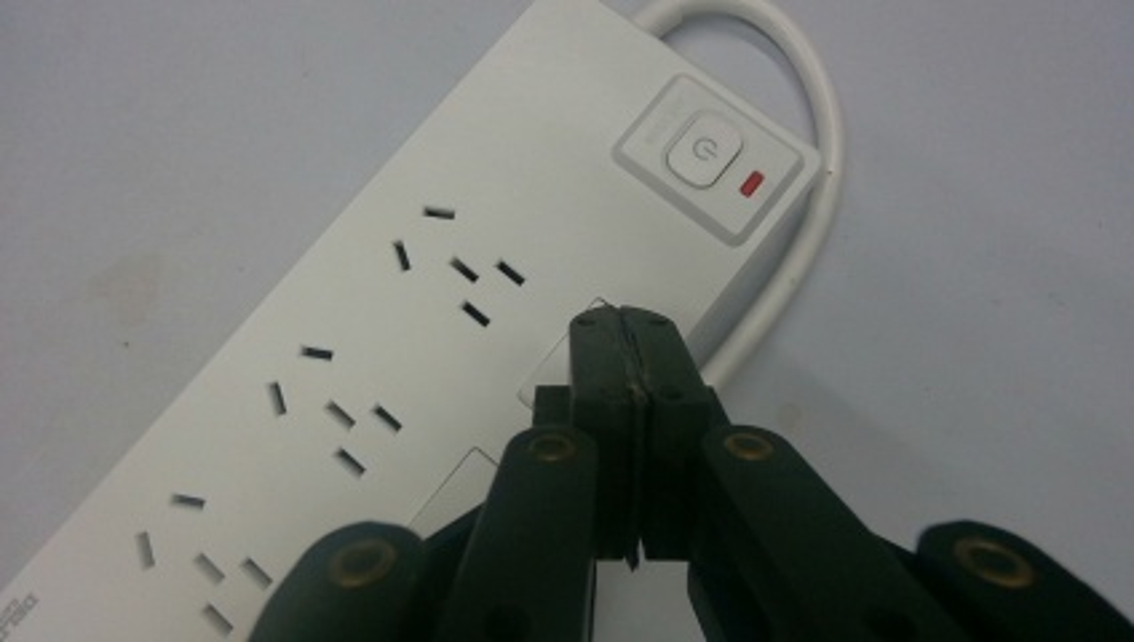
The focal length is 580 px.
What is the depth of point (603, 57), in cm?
14.7
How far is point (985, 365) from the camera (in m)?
0.152
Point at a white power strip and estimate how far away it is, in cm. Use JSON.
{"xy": [592, 180], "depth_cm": 14.1}
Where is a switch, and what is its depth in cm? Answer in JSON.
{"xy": [707, 145], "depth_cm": 13.8}
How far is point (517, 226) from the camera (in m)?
0.141
